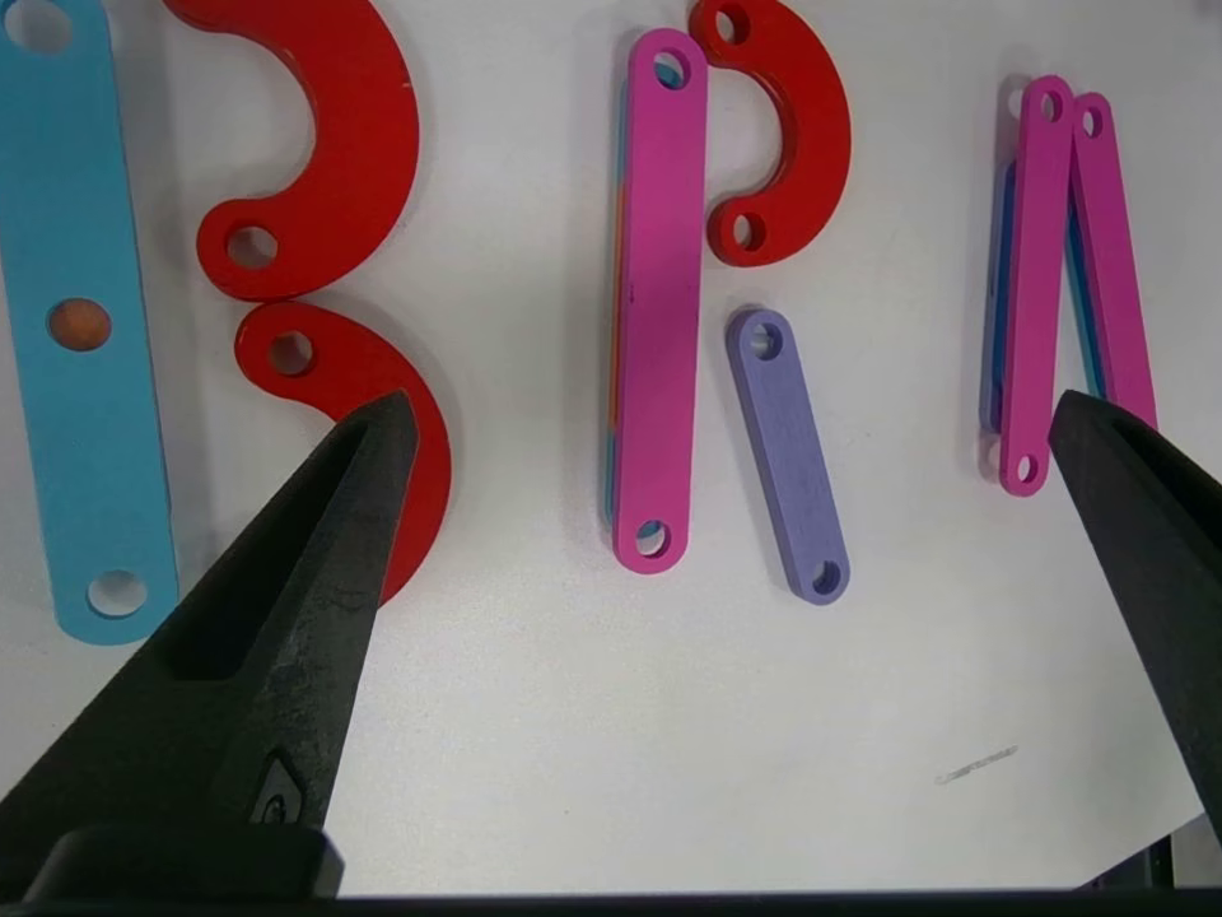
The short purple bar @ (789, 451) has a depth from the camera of 9 inches.
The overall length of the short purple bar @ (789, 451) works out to 3 inches.
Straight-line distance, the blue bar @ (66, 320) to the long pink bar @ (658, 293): 5 inches.
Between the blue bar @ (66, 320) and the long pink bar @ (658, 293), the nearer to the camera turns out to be the blue bar.
